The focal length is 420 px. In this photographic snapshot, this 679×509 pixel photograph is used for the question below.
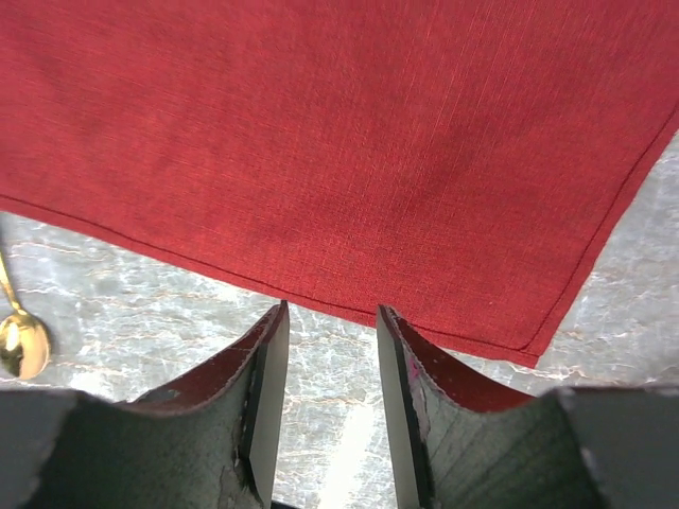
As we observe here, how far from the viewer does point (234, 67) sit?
0.226 meters

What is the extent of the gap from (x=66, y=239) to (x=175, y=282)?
0.259 feet

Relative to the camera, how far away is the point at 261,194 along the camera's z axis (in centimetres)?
24.8

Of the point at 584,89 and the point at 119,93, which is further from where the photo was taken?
the point at 119,93

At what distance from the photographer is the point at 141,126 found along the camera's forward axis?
0.243 m

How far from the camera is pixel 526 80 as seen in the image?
0.211 meters

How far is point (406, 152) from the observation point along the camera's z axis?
23.0 cm

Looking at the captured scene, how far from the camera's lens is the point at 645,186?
8.72 inches

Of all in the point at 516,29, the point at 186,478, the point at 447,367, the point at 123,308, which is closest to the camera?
the point at 186,478

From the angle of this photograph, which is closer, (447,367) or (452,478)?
(452,478)

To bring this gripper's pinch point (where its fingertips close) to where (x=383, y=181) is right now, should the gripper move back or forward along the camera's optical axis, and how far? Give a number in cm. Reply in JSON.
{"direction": "forward", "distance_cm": 8.8}

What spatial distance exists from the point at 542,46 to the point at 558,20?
0.013m

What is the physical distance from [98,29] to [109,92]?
33 mm

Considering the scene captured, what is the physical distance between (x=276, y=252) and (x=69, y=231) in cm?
14.1

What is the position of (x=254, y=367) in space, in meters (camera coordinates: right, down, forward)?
(-0.018, 0.025, 0.092)

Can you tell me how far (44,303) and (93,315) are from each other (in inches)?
1.49

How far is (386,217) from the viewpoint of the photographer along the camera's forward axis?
24.3 cm

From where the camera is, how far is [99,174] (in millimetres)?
255

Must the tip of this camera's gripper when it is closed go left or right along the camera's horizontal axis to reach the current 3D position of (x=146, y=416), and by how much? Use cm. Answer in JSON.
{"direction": "left", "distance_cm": 1.8}

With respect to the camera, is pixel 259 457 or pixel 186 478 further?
pixel 259 457

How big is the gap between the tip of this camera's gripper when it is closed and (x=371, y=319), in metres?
0.120

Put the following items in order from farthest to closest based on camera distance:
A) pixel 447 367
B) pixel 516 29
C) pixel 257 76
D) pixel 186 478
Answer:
pixel 257 76, pixel 516 29, pixel 447 367, pixel 186 478

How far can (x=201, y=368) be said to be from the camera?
90mm

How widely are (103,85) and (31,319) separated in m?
0.177

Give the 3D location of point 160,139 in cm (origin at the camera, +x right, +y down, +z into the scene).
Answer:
(-10.5, -6.9, 24.4)

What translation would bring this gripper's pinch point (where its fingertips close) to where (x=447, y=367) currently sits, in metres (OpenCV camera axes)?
(0.025, 0.003, -0.061)

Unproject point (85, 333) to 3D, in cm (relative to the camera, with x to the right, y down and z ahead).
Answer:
(-18.2, 5.6, 29.7)
